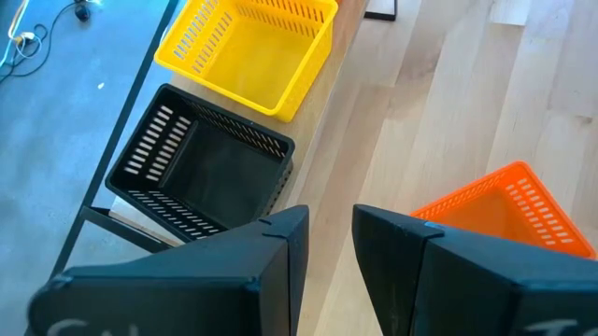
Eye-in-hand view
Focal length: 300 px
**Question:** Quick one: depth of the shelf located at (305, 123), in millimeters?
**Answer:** Approximately 298 millimeters.

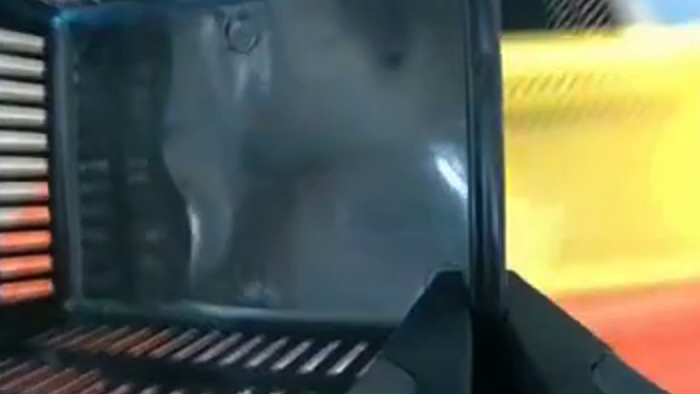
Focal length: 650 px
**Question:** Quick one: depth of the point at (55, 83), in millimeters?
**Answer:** Approximately 205 millimeters.

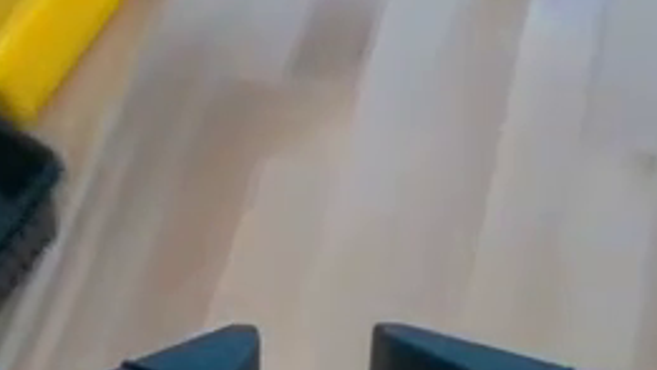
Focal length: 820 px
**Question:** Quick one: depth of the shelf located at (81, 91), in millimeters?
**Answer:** Approximately 368 millimeters.

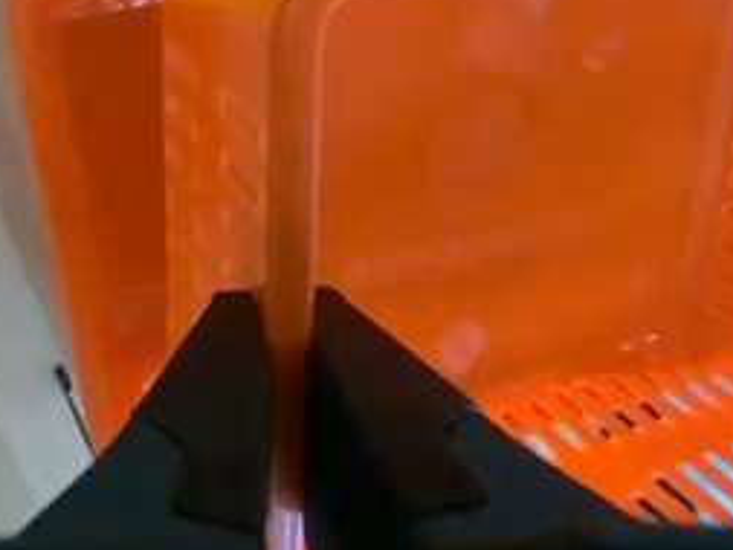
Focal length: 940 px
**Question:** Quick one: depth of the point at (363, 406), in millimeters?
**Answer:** Approximately 75 millimeters.

